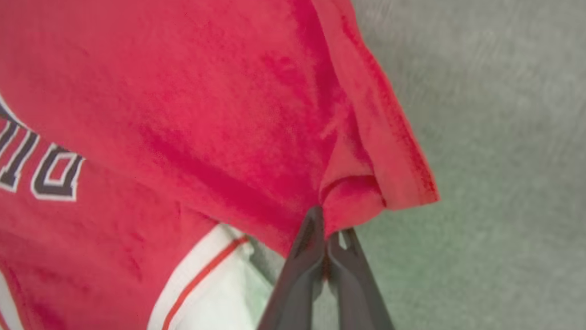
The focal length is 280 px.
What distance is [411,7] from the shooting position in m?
0.112

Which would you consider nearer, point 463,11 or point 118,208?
point 463,11

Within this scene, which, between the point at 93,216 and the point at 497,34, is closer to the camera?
the point at 497,34

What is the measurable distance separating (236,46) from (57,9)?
0.303 feet

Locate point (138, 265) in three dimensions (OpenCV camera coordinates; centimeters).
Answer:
(-7.6, 4.9, 14.6)

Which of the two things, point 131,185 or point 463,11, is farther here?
point 131,185

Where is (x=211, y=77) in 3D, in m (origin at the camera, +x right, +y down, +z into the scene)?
(-0.034, -0.037, 0.123)

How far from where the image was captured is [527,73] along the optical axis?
0.349 ft

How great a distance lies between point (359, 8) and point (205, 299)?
0.483 feet

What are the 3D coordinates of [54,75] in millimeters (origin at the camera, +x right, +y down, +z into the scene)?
(-114, -43, 142)

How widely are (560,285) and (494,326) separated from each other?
0.121ft

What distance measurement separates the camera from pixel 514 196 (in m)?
0.115

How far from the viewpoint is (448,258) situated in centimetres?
12.7

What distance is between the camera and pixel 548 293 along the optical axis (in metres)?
0.120

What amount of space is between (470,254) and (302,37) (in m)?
0.123

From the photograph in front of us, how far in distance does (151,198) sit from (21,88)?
85 mm

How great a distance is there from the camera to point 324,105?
0.368 feet

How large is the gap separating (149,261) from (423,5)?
0.562 feet

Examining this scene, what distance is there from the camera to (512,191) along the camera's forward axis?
0.379 feet

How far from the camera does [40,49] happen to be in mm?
143

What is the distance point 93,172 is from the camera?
0.492 ft
